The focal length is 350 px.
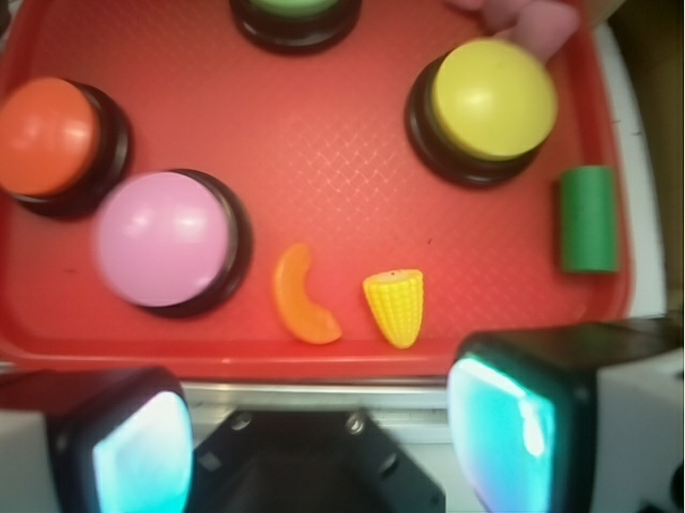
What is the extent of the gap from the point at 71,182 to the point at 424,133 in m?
0.218

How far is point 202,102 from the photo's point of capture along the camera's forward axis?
0.236 metres

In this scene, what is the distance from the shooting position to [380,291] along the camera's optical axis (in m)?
0.208

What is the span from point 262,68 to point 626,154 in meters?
0.271

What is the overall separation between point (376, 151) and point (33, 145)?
0.698 feet

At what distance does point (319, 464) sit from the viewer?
7.15 inches

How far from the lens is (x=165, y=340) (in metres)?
0.221

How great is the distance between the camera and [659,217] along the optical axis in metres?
0.232

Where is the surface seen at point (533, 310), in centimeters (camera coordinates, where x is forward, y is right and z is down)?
(22.4, 13.5, 3.2)

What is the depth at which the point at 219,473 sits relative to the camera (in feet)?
0.590

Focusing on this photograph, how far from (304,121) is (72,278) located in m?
0.186

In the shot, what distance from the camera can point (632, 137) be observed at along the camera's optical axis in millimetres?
241

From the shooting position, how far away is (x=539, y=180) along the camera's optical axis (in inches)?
9.20

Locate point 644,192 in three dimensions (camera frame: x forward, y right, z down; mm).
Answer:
(236, 233, -50)

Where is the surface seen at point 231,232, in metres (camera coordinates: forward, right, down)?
(0.207, -0.055, -0.017)

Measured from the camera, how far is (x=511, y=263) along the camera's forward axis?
0.743 ft

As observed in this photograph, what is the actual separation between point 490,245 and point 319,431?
0.511 feet

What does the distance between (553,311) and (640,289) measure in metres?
0.072
